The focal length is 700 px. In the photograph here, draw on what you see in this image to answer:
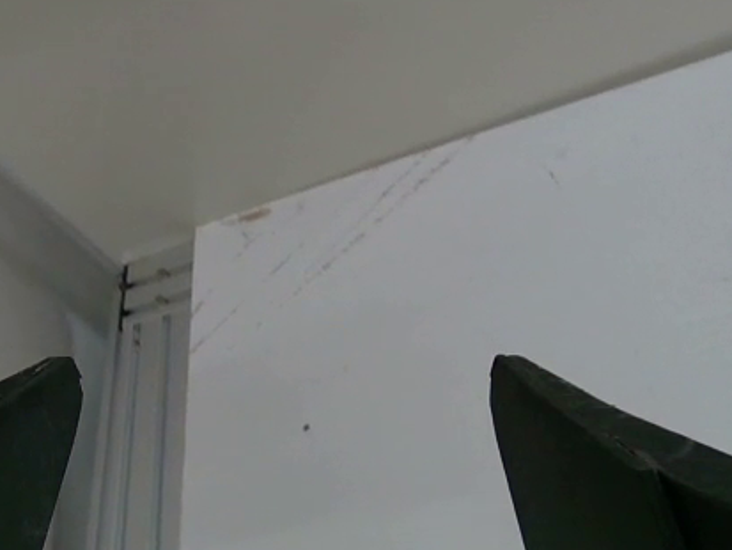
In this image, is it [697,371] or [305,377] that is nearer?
[697,371]

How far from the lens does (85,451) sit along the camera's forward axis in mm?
583

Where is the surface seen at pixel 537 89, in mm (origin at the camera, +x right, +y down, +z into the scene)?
(126, -137, 529)

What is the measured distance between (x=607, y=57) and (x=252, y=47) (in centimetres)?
25.3

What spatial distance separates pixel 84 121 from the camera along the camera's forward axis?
48.8cm

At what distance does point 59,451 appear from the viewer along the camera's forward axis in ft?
0.439

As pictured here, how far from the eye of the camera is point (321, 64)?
0.482m

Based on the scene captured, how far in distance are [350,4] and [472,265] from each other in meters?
0.190

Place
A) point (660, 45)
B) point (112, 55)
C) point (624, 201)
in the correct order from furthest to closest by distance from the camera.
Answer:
point (660, 45) → point (624, 201) → point (112, 55)

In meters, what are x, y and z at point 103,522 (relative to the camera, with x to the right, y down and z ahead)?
(-0.194, 0.184, 0.493)

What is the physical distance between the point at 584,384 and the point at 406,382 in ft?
0.355

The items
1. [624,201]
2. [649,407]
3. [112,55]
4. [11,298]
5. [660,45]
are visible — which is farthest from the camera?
[11,298]

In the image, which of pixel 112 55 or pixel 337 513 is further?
pixel 112 55

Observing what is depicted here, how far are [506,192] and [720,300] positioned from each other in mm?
160

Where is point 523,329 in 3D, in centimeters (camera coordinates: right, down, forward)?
(9.9, 3.5, 44.9)

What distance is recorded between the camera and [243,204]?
0.588m

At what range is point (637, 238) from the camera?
0.459 m

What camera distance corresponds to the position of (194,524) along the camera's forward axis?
0.446 metres

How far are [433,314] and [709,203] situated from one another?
0.187m

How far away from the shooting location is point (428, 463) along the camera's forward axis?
1.376 ft

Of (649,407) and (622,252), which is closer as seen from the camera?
(649,407)

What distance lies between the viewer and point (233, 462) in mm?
463

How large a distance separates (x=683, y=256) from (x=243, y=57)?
309 millimetres
